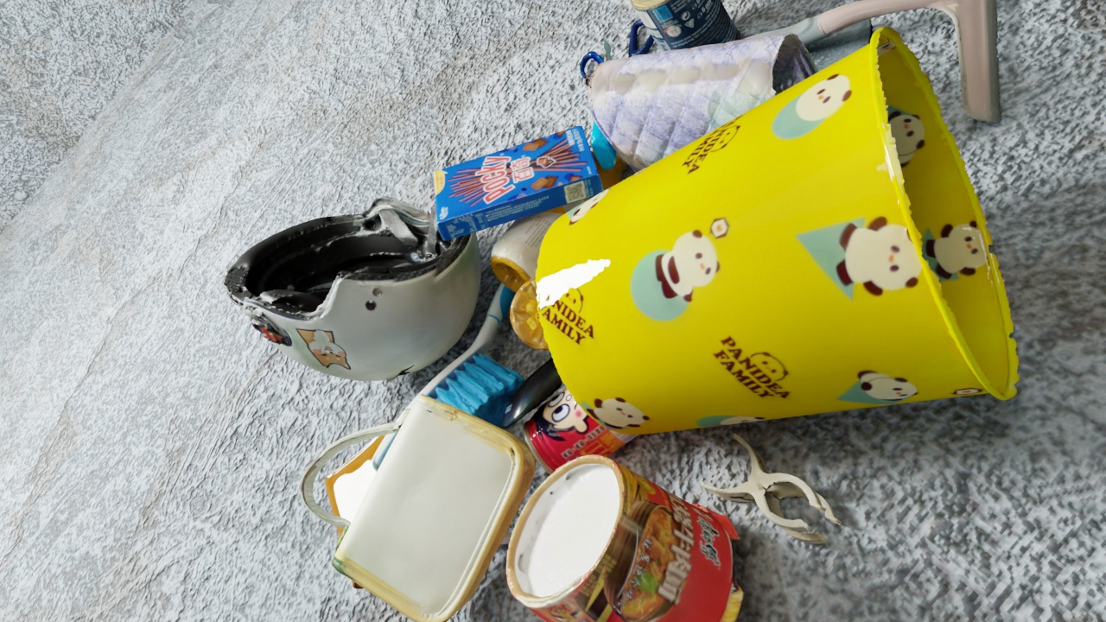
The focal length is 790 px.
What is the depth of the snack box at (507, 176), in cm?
75.8
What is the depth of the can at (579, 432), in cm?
65.9
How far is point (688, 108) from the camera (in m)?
0.66
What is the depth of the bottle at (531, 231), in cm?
78.7
